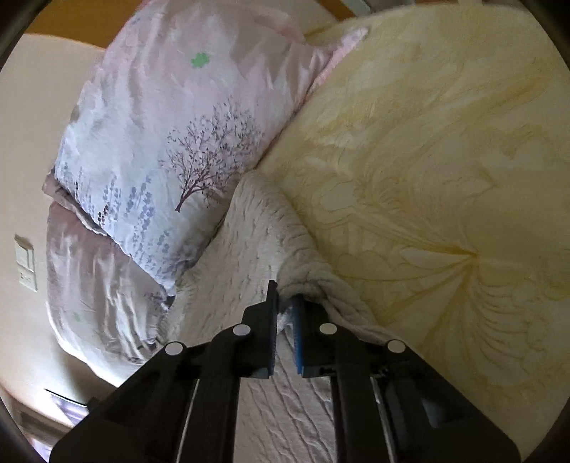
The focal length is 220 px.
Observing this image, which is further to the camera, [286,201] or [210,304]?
[210,304]

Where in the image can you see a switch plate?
(26, 263)

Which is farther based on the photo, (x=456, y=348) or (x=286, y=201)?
(x=286, y=201)

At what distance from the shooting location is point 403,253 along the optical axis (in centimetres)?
9.4

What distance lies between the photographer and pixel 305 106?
228 mm

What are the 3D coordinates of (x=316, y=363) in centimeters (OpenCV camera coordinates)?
(1.1, 4.6, 6.5)

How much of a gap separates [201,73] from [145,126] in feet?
0.29

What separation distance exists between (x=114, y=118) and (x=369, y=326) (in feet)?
1.14

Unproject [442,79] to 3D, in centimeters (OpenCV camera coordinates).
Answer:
(11.0, -10.5, 9.4)

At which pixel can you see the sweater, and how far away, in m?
[257,228], 0.168 m

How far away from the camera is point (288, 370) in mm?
110

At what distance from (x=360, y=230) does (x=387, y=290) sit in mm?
38

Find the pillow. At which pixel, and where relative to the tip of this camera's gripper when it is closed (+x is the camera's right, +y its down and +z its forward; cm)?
(171,150), offset (-12.9, -12.8, 8.3)

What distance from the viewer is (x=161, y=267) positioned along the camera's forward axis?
0.908ft

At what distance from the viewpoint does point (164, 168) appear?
0.22m

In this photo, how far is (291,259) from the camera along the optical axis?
12.1 cm

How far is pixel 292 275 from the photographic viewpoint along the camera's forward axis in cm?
11.0

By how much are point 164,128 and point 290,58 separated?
6.73 inches

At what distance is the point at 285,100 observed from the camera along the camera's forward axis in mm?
217

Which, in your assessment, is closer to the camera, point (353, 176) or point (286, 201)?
point (353, 176)
